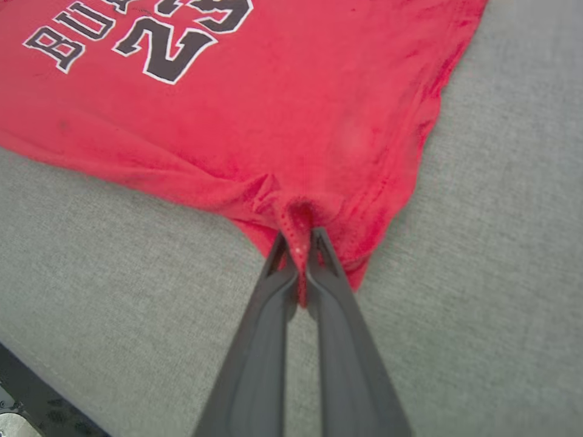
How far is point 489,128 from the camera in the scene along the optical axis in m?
0.161

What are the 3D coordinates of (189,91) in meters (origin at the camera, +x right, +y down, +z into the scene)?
(-0.064, -0.080, 0.184)

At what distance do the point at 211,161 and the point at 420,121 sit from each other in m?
0.118

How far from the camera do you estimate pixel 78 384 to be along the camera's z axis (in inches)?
6.19

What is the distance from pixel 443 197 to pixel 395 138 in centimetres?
4.0

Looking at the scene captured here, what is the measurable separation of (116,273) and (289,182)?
0.351 feet

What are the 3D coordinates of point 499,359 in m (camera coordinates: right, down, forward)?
(0.092, 0.063, 0.126)

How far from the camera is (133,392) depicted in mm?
150

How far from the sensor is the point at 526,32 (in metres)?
0.190

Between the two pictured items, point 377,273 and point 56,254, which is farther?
point 56,254

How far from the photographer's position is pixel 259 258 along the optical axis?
0.498ft

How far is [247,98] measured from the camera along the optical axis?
0.178 m

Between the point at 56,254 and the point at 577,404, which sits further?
the point at 56,254

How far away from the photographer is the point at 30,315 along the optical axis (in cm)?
16.8

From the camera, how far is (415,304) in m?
0.136

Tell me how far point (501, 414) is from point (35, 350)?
0.785ft

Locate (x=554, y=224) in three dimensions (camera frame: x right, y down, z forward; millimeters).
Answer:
(131, 3, 140)

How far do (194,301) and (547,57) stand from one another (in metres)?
0.262

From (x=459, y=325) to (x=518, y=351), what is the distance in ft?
0.089

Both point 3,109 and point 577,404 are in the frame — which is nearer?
point 577,404

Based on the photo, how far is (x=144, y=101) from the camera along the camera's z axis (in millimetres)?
185
